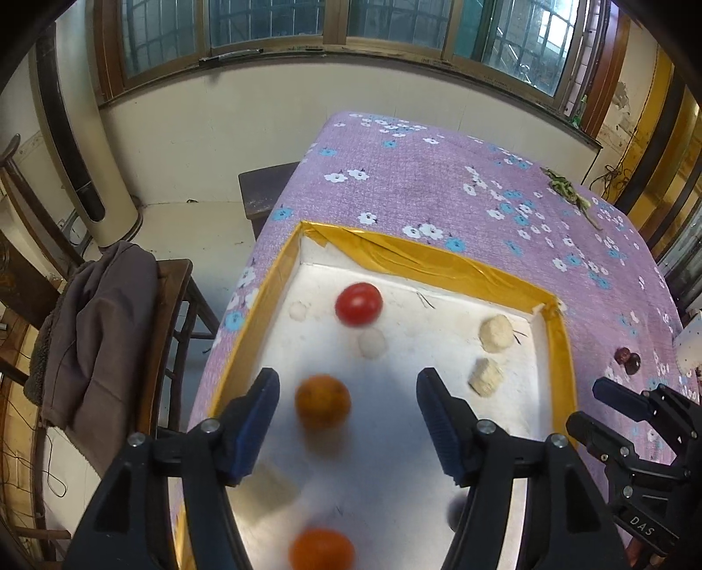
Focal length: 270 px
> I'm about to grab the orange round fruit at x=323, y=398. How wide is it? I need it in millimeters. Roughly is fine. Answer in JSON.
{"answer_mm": 30}
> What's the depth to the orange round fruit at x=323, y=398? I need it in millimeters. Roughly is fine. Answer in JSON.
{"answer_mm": 136}
